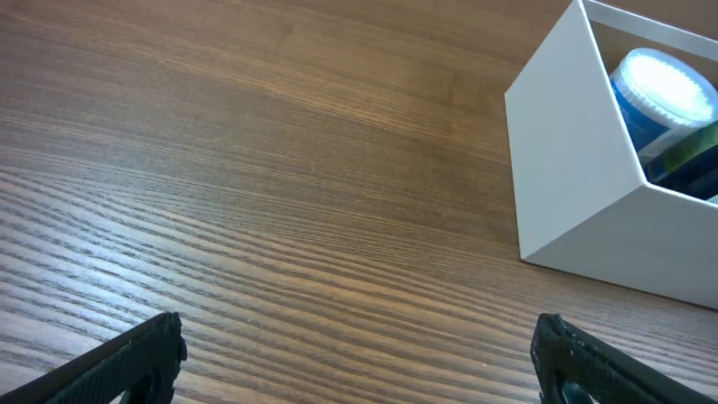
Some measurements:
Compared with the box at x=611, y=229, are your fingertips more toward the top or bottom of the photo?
bottom
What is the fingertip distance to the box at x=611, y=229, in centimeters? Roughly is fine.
19 cm
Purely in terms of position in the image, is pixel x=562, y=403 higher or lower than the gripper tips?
lower
